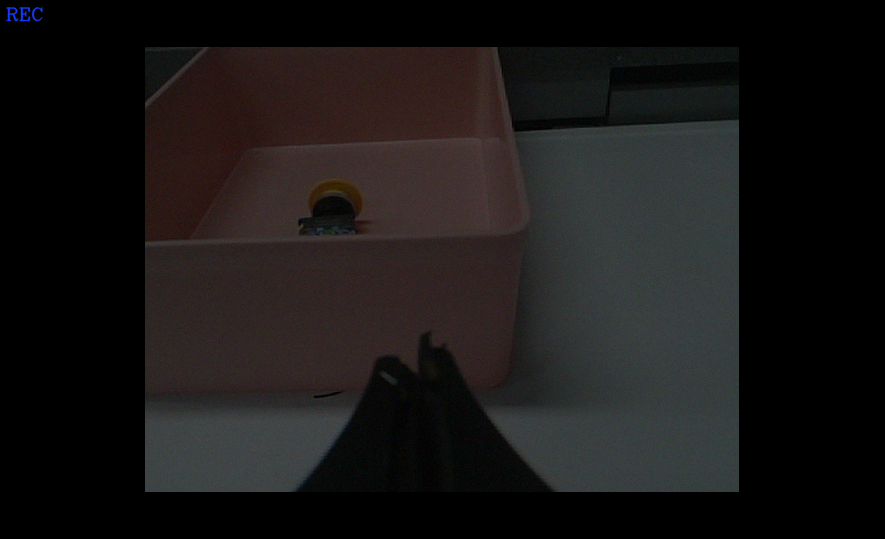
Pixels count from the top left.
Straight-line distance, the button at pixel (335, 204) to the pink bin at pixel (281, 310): fourteen centimetres.
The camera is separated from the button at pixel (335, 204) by forty-two centimetres.
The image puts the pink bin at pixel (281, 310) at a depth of twenty-nine centimetres.
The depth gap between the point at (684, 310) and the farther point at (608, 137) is nineteen centimetres.
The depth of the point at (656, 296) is thirty-nine centimetres.
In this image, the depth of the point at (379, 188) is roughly fifty centimetres.
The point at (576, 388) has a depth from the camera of thirty-three centimetres.
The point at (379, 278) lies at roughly twenty-eight centimetres from the camera.
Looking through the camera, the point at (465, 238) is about twenty-six centimetres away.
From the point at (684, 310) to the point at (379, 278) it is nineteen centimetres.
